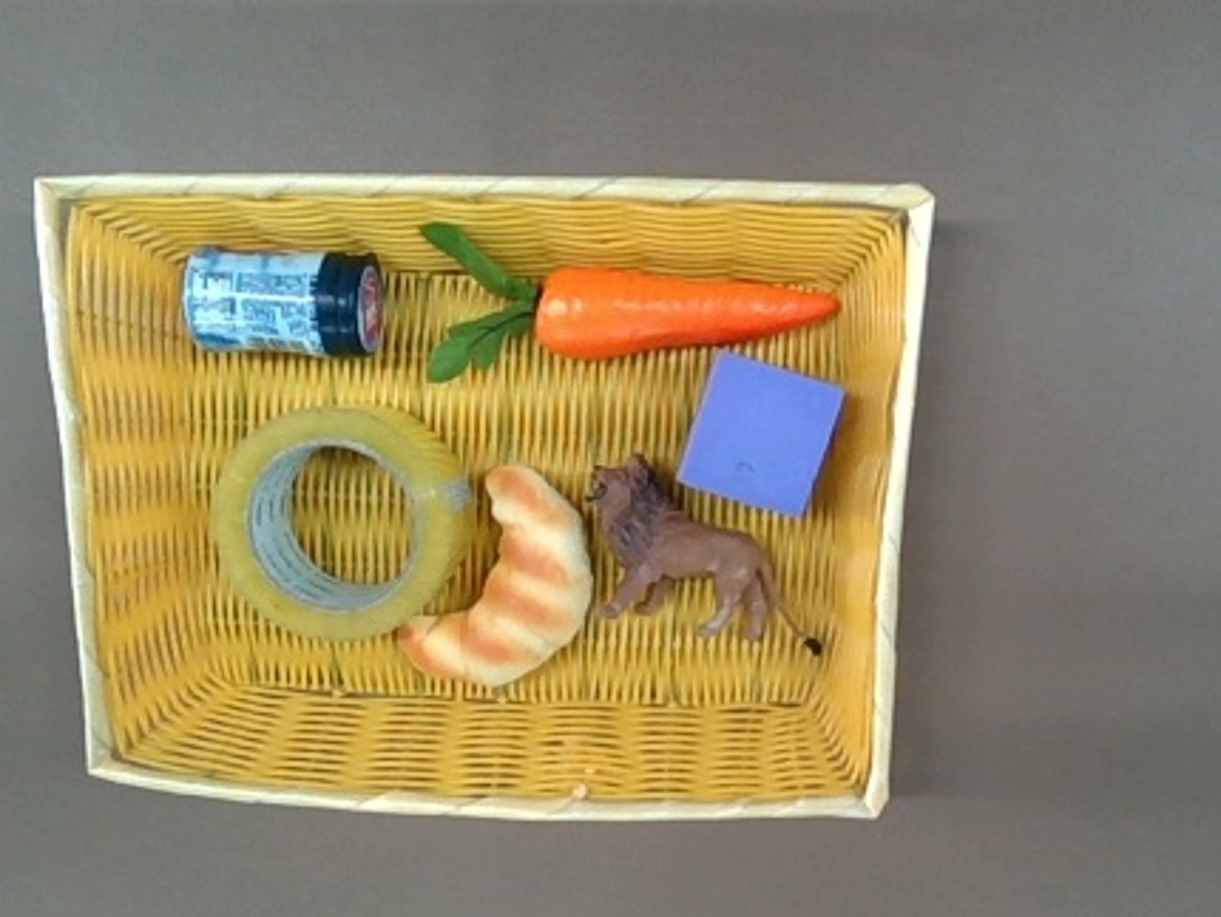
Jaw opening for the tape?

4.6 inches

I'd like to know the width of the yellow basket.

15.2 inches

